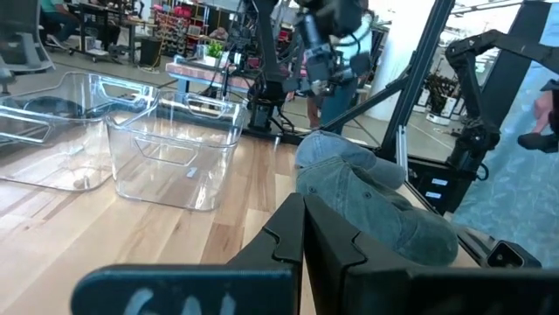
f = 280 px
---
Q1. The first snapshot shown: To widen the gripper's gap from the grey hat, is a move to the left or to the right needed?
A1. left

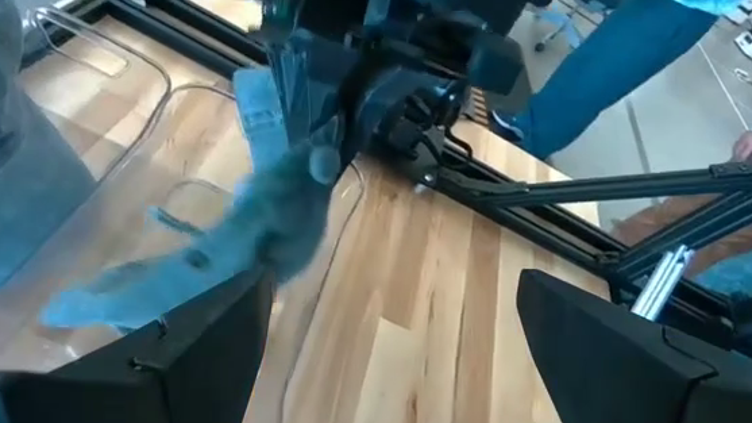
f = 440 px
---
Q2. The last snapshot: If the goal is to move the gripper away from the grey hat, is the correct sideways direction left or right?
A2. right

